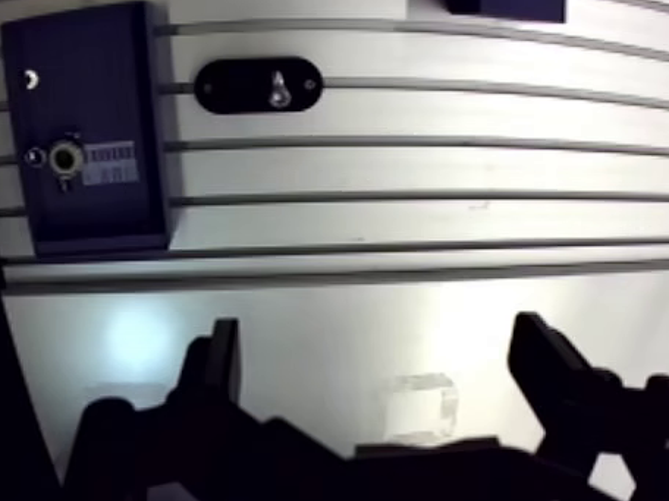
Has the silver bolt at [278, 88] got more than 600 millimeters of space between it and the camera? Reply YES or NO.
NO
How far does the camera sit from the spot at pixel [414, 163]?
493 millimeters
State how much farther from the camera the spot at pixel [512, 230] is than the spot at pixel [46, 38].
130 millimeters
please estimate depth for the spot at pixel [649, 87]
489 millimeters
